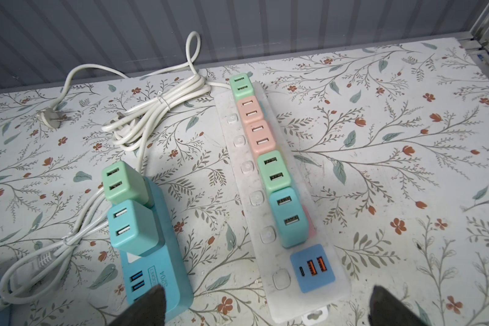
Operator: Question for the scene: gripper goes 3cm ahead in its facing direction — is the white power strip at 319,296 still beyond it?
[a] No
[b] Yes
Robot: [b]
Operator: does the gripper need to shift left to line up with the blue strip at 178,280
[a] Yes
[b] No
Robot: [a]
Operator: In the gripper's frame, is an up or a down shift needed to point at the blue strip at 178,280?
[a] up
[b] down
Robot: [b]
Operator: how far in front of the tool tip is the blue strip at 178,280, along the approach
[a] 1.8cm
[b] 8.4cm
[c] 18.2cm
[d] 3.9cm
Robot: [b]
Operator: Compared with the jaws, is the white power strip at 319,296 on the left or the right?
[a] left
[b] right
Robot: [b]
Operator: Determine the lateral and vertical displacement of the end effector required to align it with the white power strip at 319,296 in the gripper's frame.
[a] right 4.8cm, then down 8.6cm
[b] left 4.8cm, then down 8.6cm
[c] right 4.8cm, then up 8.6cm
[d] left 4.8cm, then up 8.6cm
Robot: [a]
